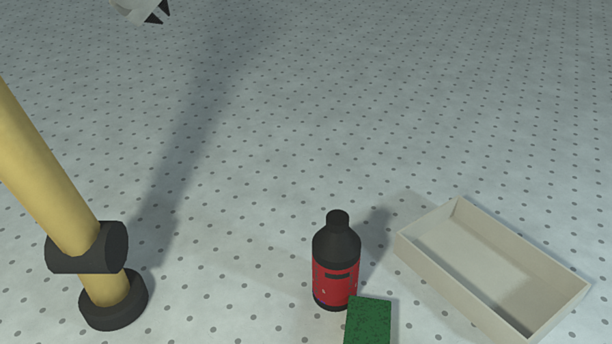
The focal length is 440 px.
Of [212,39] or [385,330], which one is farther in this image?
[212,39]

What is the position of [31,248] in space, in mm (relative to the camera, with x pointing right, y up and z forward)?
(-462, -128, 734)

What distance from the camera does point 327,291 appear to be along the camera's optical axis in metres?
0.60

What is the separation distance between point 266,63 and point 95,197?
0.64m

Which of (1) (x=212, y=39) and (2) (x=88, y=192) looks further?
(1) (x=212, y=39)

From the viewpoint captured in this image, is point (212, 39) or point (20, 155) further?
point (212, 39)

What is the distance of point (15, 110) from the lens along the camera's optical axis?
387mm

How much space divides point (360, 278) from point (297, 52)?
84.3cm

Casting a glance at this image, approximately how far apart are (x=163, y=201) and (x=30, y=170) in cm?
40.3

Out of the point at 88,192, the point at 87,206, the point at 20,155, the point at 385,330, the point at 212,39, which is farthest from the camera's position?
the point at 212,39

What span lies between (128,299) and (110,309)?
0.03 metres

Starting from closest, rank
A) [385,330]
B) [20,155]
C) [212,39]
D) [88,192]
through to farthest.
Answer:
[20,155] → [385,330] → [88,192] → [212,39]

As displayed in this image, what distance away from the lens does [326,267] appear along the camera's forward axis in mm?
571

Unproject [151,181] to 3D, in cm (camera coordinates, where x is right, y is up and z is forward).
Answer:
(-30.6, -2.0, 86.2)

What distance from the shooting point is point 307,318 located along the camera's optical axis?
623mm

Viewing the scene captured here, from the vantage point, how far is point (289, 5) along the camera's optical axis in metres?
1.65

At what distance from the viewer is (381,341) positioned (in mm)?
556

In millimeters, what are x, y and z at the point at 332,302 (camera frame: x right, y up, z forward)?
(37, -183, 614)

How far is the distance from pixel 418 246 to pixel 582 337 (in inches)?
9.87

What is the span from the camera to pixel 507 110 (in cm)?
104.7

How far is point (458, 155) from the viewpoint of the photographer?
91.1 centimetres

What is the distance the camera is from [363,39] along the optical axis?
139.1 cm

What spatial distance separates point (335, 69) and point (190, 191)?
59.1 cm
